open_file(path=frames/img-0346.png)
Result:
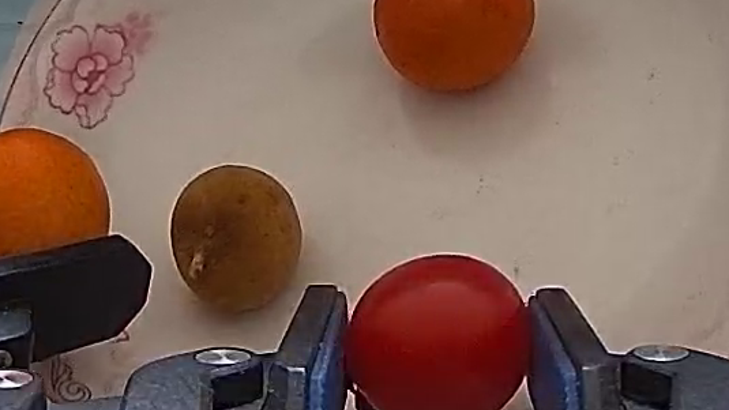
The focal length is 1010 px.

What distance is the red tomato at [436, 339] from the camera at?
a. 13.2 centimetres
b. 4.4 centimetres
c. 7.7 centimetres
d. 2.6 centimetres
a
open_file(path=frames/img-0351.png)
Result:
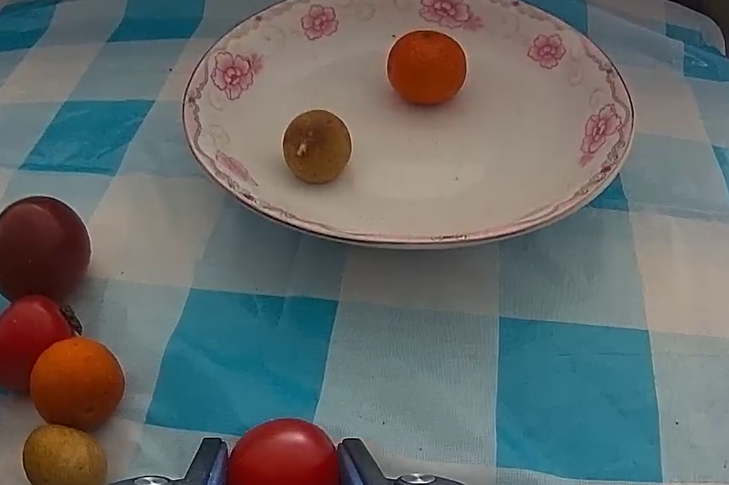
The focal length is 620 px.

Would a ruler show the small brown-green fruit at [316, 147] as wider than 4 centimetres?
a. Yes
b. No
b
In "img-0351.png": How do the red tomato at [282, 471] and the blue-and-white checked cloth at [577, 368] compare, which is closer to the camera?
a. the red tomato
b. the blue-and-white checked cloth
a
